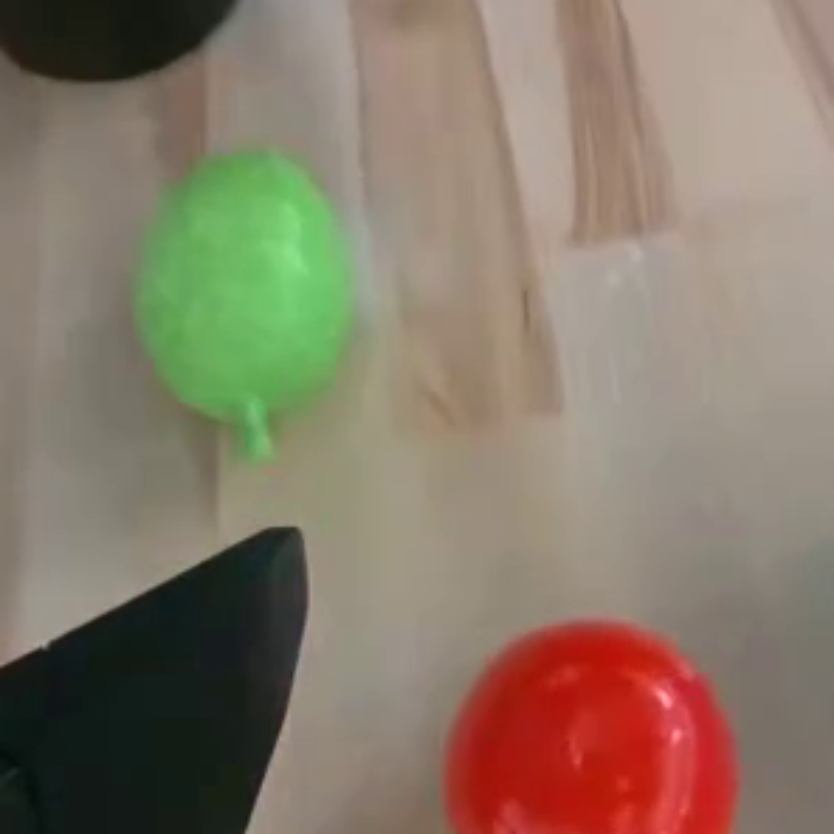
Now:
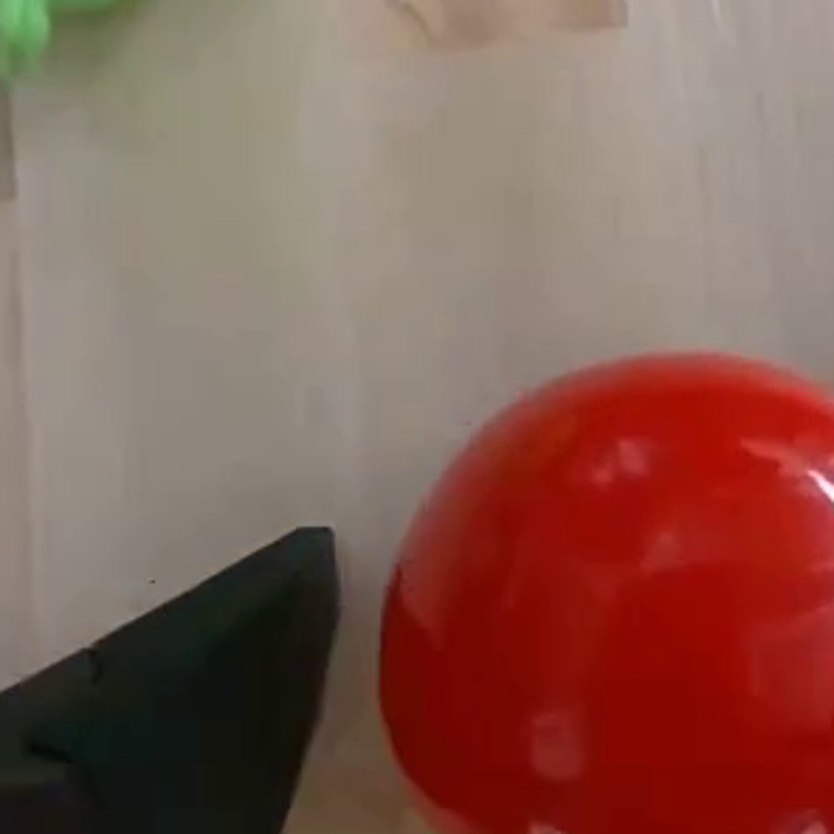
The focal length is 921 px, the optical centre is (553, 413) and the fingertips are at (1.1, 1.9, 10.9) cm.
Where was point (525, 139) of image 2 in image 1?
[508, 481]
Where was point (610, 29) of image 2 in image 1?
[557, 414]
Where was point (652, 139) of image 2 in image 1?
[580, 479]
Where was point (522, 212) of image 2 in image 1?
[507, 525]
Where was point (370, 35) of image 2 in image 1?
[420, 421]
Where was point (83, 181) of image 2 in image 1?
[256, 509]
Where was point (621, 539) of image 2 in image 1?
[559, 717]
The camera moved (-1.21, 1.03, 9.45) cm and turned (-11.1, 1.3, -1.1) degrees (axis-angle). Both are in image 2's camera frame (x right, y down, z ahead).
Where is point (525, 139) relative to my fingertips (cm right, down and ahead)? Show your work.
In image 1: (508, 481)
Lens distortion: small
With the camera's turn undone = (508, 481) rotated by (11.1, -1.3, 1.1) degrees = (487, 301)
Parallax in y = 301 - 139 = 162 px
Pixels from centre = 301 - 413 = -112 px
Depth = (focal length · move down - pixels from centre · move ahead) / parallax = (921 · 1.03 - (-112) · 9.45) / 162 = (948.63 - (-1058.4)) / 162 = 2007.03 / 162 = 12.4 cm
Right of the camera = (x - centre x) · depth / focal length = (525 - 553) · 12.4 / 921 = -0.4 cm
Down from the camera = (y - centre y) · depth / focal length = (139 - 413) · 12.4 / 921 = -3.7 cm
From the fingertips = (right, down, depth) - fingertips = (-0.4, -3.7, 12.4) - (1.1, 1.9, 10.9) = (-1.5, -5.6, 1.5) cm
Is that point where the fingertips would close? no
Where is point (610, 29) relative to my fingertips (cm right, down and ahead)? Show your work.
In image 1: (557, 414)
Lens distortion: small
With the camera's turn undone = (557, 414) rotated by (11.1, -1.3, 1.1) degrees = (538, 233)
Parallax in y = 233 - 29 = 204 px
Pixels from centre = 233 - 413 = -180 px
Depth = (focal length · move down - pixels from centre · move ahead) / parallax = (921 · 1.03 - (-180) · 9.45) / 204 = (948.63 - (-1701)) / 204 = 2649.63 / 204 = 13.0 cm
Right of the camera = (x - centre x) · depth / focal length = (610 - 553) · 13.0 / 921 = 0.8 cm
Down from the camera = (y - centre y) · depth / focal length = (29 - 413) · 13.0 / 921 = -5.4 cm
From the fingertips = (right, down, depth) - fingertips = (0.8, -5.4, 13.0) - (1.1, 1.9, 10.9) = (-0.3, -7.3, 2.1) cm
Is that point where the fingertips would close? no
